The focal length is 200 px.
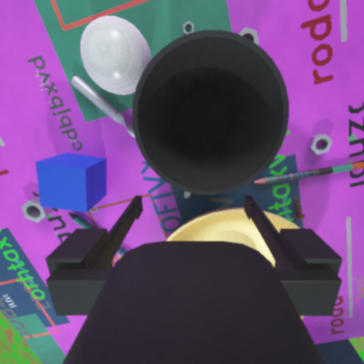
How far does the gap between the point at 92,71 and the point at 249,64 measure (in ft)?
0.40

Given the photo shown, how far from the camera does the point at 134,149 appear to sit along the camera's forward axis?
22.8cm

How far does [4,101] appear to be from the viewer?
0.727 feet

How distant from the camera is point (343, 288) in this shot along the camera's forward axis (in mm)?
272

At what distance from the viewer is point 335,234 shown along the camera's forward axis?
24.5 centimetres

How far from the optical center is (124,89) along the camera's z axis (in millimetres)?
171

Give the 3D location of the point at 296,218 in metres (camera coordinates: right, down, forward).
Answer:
(0.145, 0.046, 0.241)

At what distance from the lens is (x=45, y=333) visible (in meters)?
0.34

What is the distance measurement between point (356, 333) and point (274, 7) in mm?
461

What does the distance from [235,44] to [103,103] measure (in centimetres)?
15.0

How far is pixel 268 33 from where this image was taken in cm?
18.2

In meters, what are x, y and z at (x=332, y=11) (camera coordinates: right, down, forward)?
(0.138, -0.156, 0.172)

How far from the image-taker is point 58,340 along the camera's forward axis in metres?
0.34

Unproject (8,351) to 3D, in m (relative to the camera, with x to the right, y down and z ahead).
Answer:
(-1.369, 1.338, 1.644)

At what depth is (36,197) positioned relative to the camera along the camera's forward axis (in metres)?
0.25
